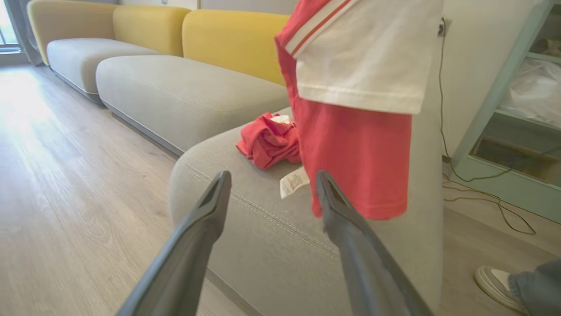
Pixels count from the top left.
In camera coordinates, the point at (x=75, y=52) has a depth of 54 inches.
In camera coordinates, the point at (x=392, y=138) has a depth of 8 inches.
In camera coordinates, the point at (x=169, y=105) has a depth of 33 inches.
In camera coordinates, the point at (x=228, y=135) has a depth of 21 inches.
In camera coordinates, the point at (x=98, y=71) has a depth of 47 inches.
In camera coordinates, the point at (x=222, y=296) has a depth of 21 inches.
